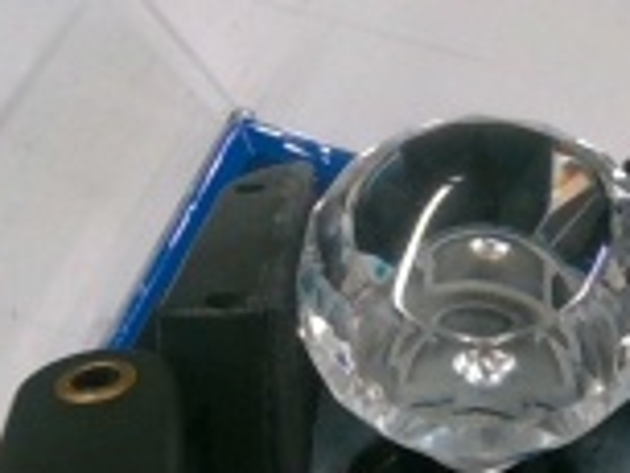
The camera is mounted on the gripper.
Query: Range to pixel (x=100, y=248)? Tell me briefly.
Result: About 255 millimetres.
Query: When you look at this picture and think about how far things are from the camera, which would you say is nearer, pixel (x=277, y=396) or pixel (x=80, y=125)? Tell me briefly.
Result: I'd say pixel (x=277, y=396).
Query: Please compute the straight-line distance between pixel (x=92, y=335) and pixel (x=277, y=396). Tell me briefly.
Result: Estimated: 171 millimetres.
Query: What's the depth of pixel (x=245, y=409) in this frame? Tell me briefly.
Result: It's roughly 81 millimetres from the lens.
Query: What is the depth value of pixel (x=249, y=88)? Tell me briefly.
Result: That's 274 millimetres.
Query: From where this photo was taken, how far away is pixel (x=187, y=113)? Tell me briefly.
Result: Maybe 272 millimetres.
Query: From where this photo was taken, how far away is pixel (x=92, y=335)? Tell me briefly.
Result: 242 millimetres from the camera.
